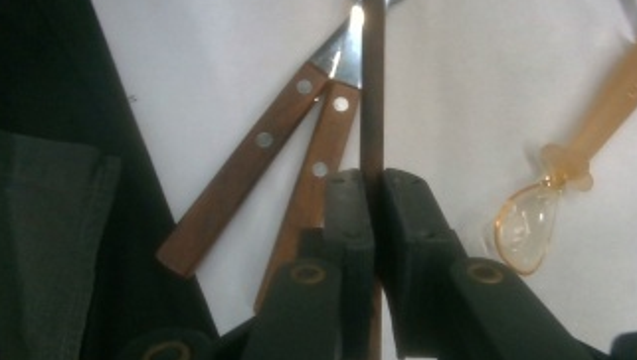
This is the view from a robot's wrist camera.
How far does the camera sit from the translucent orange spoon at 596,125? In centimetres, please. Format: JSON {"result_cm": 18.0}
Looking at this photo, would you say pixel 70,192 is nearer to the camera than pixel 222,204? Format: JSON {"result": false}
What is the direct line distance between pixel 99,8 and the translucent orange spoon at 596,125? In centimetres, please. Format: JSON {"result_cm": 21.4}
Which would the camera see as farther away: pixel 54,224 or pixel 341,84? Format: JSON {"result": "pixel 54,224"}
How long would a straight line from pixel 552,177 to pixel 222,204 be? In centimetres, please. Format: JSON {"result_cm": 13.9}
What's the distance to pixel 93,151 from the camera position? In centimetres, please. Format: JSON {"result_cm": 24.1}
How far back from the lens is pixel 99,8? In centimetres, please. Format: JSON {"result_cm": 17.7}
Depth of pixel 552,177 from the viewer? In centimetres, please. Format: JSON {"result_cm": 18.2}
